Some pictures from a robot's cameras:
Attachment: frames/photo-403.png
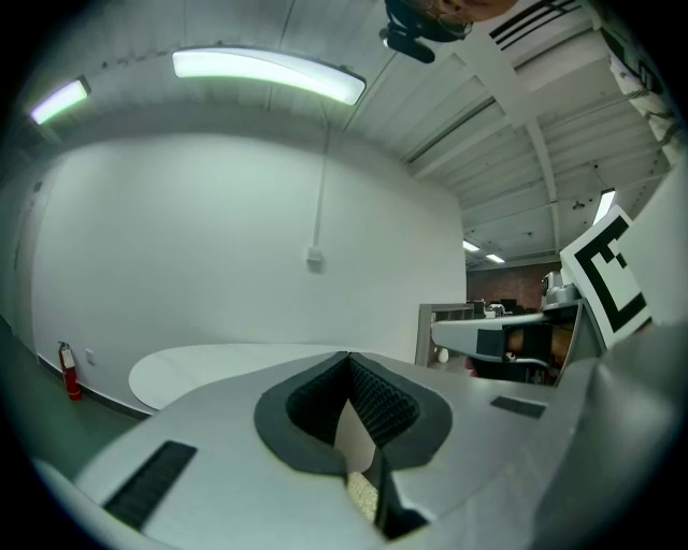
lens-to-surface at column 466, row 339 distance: 10.3 centimeters.
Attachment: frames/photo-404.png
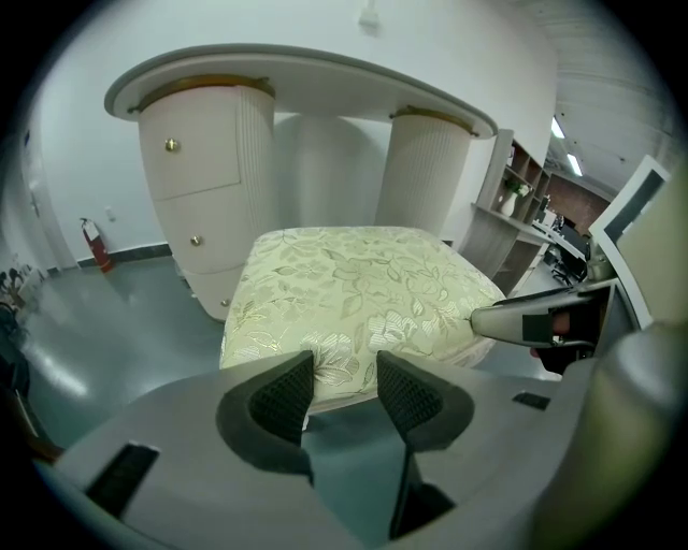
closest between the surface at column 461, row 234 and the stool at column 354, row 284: The stool at column 354, row 284.
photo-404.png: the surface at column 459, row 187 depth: 92.0 centimeters.
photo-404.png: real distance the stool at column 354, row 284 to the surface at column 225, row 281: 46.3 centimeters.
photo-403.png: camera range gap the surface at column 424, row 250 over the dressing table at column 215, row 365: 101.1 centimeters.
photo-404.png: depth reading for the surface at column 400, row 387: 8.3 centimeters.
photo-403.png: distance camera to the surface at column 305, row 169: 108.0 centimeters.
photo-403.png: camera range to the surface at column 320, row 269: 108.0 centimeters.
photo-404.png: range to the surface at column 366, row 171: 78.4 centimeters.
